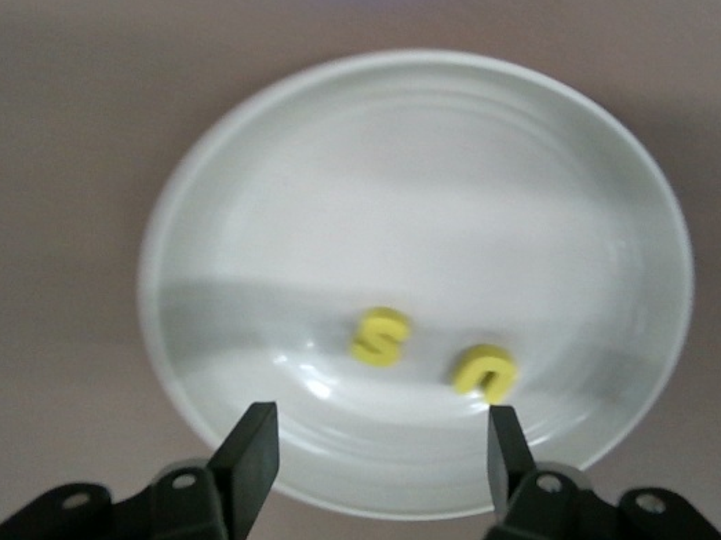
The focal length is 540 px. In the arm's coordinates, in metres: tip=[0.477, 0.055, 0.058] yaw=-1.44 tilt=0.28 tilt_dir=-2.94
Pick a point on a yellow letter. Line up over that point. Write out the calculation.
Yellow letter: at (382, 331)
Going straight down, the gripper lands at: (389, 337)
Error right in the image ≈ -0.003 m
Error up in the image ≈ 0.002 m
Image right, in the arm's axes = (cos(yaw), sin(yaw)) = (cos(-1.44), sin(-1.44)) = (0.130, -0.991)
Image up, in the arm's axes = (-sin(yaw), cos(yaw)) = (0.991, 0.130)
Move = error right × image right + error up × image up = -0.003 × (0.130, -0.991) + 0.002 × (0.991, 0.130) = (0.002, 0.003) m
Target = tip + move = (0.477, 0.055) + (0.002, 0.003) = (0.479, 0.058) m
Distance to move = √(0.002² + 0.003²) = 0.004 m
Lined up before moving (within 0.02 m)? 0.004 < 0.02, so yes
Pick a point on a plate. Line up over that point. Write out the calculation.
Plate: at (450, 189)
Going straight down, the gripper lands at: (389, 337)
Error right in the image ≈ 0.024 m
Error up in the image ≈ 0.059 m
Image right, in the arm's axes = (cos(yaw), sin(yaw)) = (cos(-1.44), sin(-1.44)) = (0.130, -0.991)
Image up, in the arm's axes = (-sin(yaw), cos(yaw)) = (0.991, 0.130)
Move = error right × image right + error up × image up = 0.024 × (0.130, -0.991) + 0.059 × (0.991, 0.130) = (0.062, -0.016) m
Target = tip + move = (0.477, 0.055) + (0.062, -0.016) = (0.539, 0.039) m
Distance to move = √(0.062² + (-0.016)²) = 0.064 m
Lined up before moving (within 0.02 m)? 0.064 ≥ 0.02, so no
